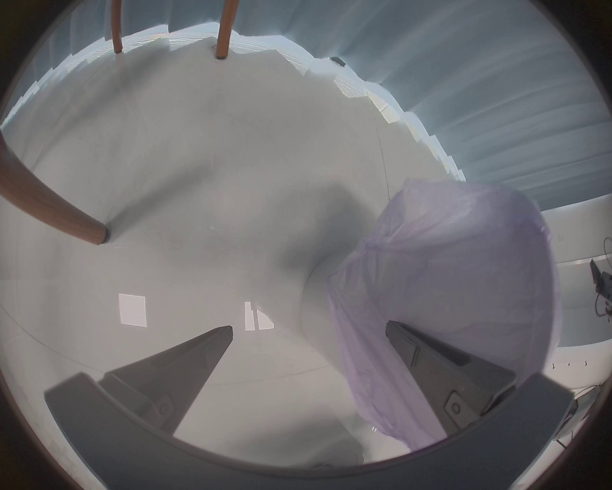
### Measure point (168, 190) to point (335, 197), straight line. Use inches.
Around 10.5 in, point to point.

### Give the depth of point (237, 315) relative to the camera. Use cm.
19.7 cm from the camera.

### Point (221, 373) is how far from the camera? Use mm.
I'd say 174 mm.

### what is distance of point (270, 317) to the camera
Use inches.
Around 8.5 in.

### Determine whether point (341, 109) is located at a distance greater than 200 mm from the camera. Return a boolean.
true

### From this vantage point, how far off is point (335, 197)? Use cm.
I'd estimate 29.6 cm.

